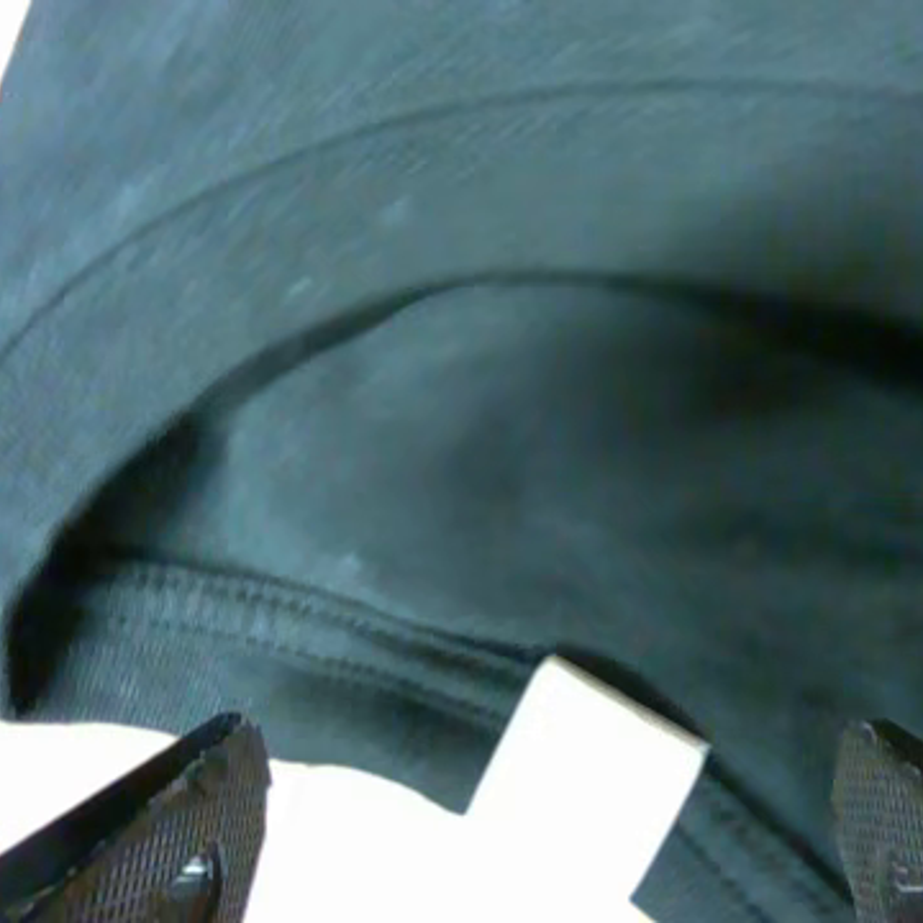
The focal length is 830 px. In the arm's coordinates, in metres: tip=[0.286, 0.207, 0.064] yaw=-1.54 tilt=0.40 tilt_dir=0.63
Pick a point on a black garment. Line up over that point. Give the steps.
Black garment: pixel (714, 344)
Where the gripper would land: (637, 592)
Error right in the picture ≈ 0.014 m
Error up in the picture ≈ 0.050 m
Picture right, in the arm's axes = (cos(yaw), sin(yaw)) = (cos(-1.54), sin(-1.54)) = (0.031, -1.000)
Picture up, in the arm's axes = (-sin(yaw), cos(yaw)) = (1.000, 0.031)
Move = error right · picture right + error up · picture up = 0.014 · (0.031, -1.000) + 0.050 · (1.000, 0.031) = (0.050, -0.012) m
New position = tip + move = (0.286, 0.207) + (0.050, -0.012) = (0.336, 0.195) m
Distance to move = √(0.050² + (-0.012)²) = 0.051 m
Lined up before the move (within 0.02 m)? 0.051 ≥ 0.02, so no
